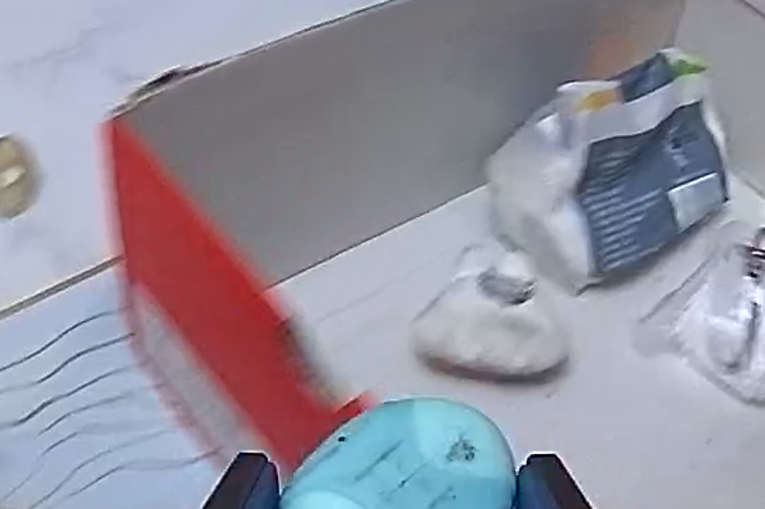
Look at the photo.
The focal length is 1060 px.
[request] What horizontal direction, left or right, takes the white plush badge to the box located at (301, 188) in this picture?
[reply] left
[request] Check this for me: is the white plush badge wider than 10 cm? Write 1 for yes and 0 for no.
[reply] 0
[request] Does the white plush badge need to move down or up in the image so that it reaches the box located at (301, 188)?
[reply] up
